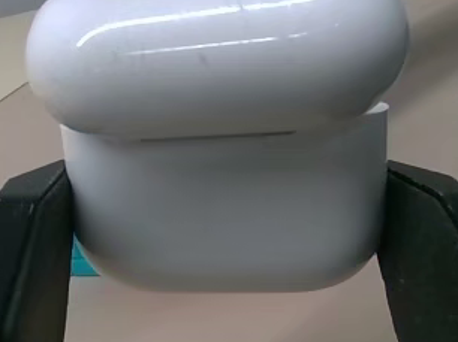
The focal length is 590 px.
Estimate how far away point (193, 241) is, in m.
0.085
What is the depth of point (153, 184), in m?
0.083
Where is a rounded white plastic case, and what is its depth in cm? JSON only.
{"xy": [213, 99], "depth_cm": 7.2}
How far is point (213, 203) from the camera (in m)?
0.083
